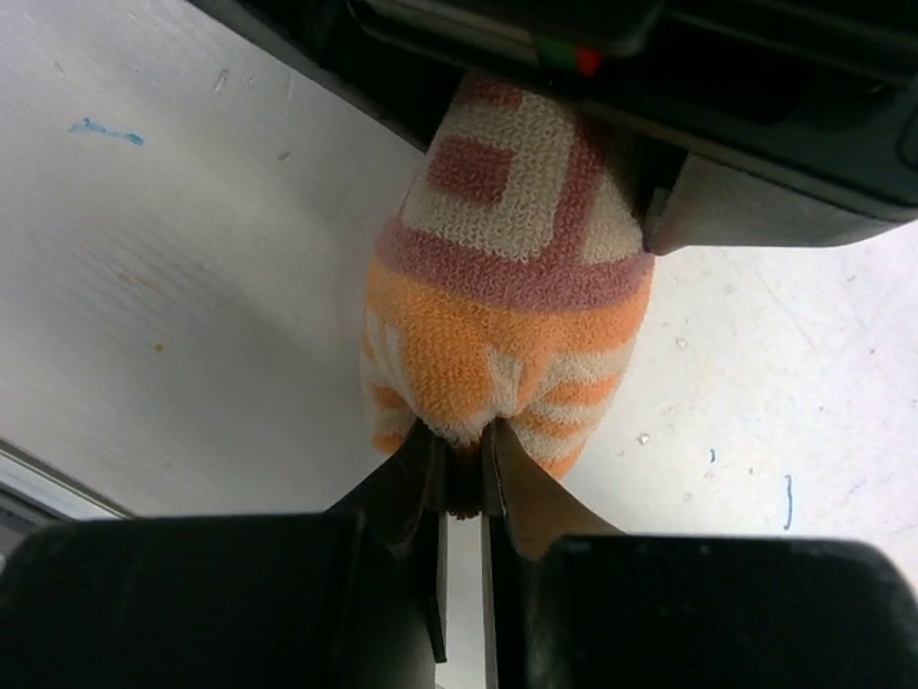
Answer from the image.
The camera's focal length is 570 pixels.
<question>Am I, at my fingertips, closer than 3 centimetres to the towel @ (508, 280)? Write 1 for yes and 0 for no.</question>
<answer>0</answer>
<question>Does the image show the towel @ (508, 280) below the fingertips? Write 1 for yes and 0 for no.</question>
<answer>0</answer>
